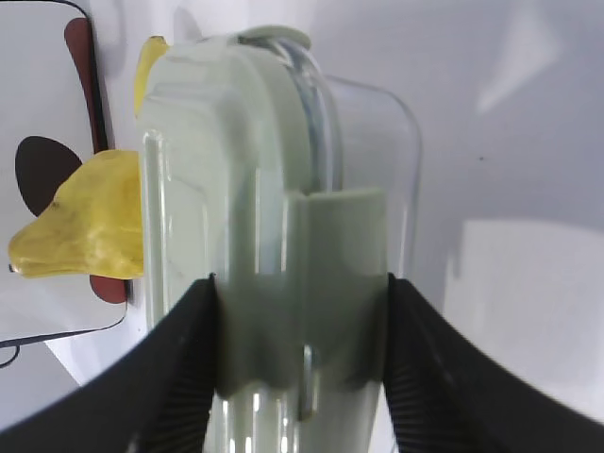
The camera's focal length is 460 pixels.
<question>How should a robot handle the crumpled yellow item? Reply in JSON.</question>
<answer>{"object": "crumpled yellow item", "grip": "gentle pinch on a raised fold", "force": "low", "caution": "it looks soft, so lift slowly and check that it is held"}</answer>
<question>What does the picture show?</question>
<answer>A close view from a gripper over a pale green, rounded box-like container on a white surface, with a crumpled yellow item and a white object with dark parts at the left.</answer>
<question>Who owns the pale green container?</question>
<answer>Can't tell from the photo.</answer>
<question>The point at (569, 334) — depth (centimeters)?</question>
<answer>Estimated at 12.8 centimetres.</answer>
